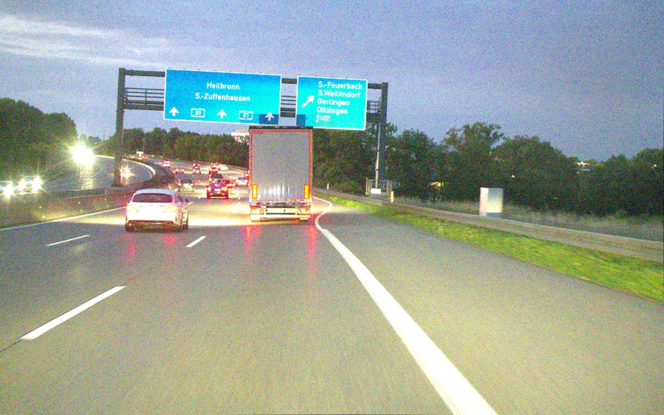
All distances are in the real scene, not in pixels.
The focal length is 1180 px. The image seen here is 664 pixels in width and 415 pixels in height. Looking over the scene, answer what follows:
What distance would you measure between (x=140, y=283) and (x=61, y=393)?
33.0ft

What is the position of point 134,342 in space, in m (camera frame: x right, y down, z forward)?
(-1.91, 1.36, 11.62)

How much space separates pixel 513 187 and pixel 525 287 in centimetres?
2044

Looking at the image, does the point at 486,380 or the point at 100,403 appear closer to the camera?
the point at 100,403

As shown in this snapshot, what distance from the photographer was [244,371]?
9.90m

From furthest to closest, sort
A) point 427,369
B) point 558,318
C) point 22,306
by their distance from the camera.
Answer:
point 22,306, point 558,318, point 427,369

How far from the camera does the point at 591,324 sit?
44.5 feet

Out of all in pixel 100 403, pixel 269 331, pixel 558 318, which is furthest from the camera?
pixel 558 318

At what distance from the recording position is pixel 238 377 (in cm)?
968

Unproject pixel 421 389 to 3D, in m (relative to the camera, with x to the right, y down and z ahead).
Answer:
(0.70, 1.41, 9.03)

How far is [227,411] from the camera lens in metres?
8.08

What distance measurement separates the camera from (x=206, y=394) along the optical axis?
8.83m

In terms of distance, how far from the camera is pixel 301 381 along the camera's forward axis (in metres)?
9.43

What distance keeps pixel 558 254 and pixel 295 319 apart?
10570mm

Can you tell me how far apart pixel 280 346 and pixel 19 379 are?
2923 millimetres

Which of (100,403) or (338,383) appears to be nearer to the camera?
(100,403)

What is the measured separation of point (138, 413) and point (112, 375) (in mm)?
1767

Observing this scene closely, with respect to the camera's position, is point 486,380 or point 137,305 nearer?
point 486,380

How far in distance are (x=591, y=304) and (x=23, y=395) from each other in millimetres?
8969

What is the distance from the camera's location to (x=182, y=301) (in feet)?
52.4

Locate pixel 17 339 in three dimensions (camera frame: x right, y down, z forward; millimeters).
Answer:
(-3125, 1350, 11869)

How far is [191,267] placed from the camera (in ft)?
74.6

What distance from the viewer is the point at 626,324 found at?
1355 centimetres
